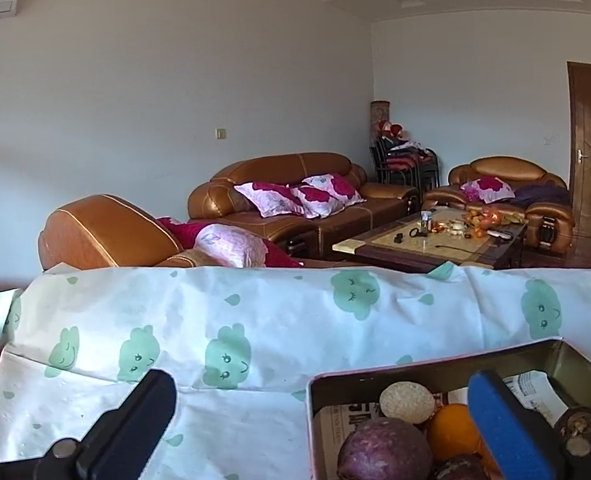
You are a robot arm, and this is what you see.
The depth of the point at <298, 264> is 1.623 m.
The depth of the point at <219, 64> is 2.717 m.
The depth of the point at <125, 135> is 2.233 m.
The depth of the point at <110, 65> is 2.038 m.
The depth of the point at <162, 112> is 2.421 m.
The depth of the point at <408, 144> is 3.960 m.
